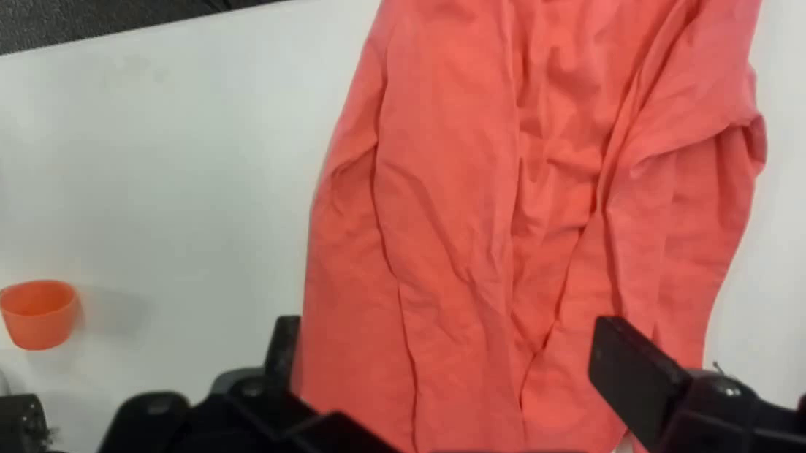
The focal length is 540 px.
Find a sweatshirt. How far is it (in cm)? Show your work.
Pixel: (448, 183)
Opposite edges: (311, 225), (744, 230)
Size in pixels = sqrt((744 - 311)**2 + (230 - 225)**2) = 433 px
Real size ~ 36.6 cm
Distance from the camera = focal length * real size / size in pixels = 540 * 36.6 / 433 = 45.6 cm
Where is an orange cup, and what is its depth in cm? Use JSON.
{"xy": [39, 315], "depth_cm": 45.5}
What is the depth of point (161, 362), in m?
0.501
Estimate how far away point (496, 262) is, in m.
0.437
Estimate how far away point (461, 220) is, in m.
0.444
